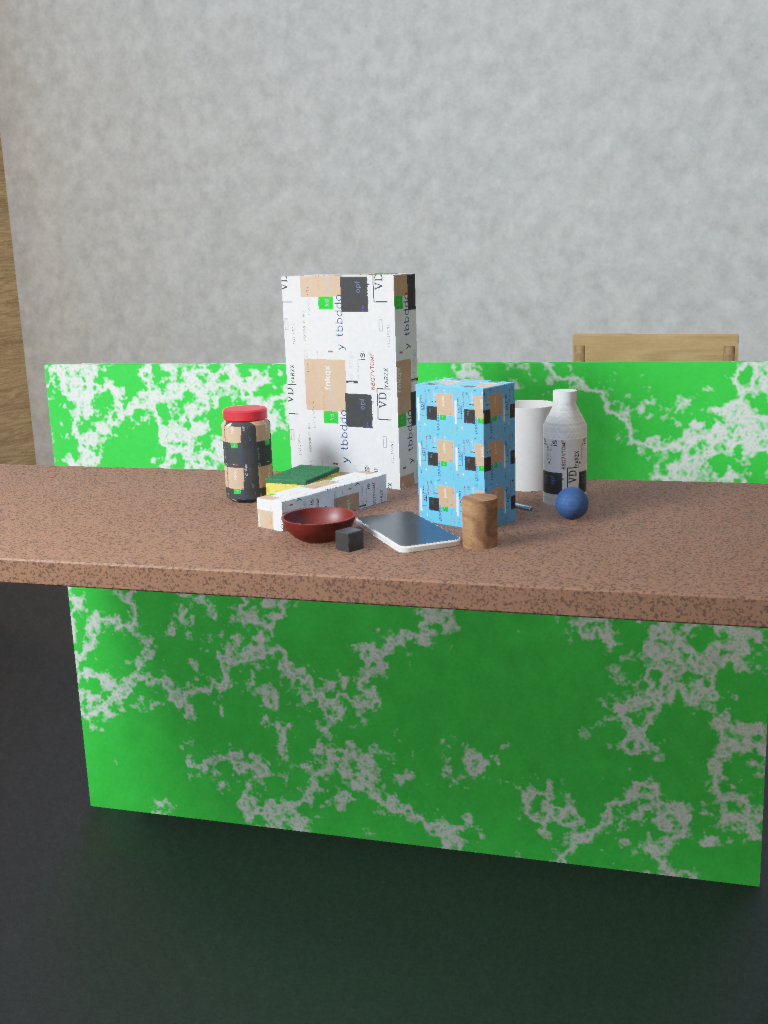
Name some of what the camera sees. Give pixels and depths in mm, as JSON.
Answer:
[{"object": "jar", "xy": [246, 452], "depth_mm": 1503}, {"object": "cube", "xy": [349, 539], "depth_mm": 1263}]

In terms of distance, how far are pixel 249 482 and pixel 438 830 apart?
3.029 ft

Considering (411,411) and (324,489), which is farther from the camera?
(411,411)

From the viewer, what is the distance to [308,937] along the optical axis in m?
1.873

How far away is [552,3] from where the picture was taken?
13.459 ft

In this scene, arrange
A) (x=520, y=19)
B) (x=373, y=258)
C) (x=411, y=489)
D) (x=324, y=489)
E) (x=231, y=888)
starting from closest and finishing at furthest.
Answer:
(x=324, y=489)
(x=411, y=489)
(x=231, y=888)
(x=520, y=19)
(x=373, y=258)

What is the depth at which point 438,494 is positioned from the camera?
1.368 meters

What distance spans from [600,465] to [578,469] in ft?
1.496

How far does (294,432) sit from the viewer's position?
164.8 centimetres

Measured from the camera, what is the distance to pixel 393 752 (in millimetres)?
2111

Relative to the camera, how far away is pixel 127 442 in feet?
6.944

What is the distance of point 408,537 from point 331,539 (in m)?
0.089

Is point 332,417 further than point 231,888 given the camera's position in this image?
No

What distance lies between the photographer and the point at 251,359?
494.2 centimetres

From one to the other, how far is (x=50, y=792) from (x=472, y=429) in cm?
152.1

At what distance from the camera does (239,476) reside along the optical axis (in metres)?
1.512

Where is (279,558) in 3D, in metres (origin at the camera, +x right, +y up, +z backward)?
(-0.115, -0.051, -1.254)

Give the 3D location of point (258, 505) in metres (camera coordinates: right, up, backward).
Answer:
(-0.153, 0.008, -1.385)
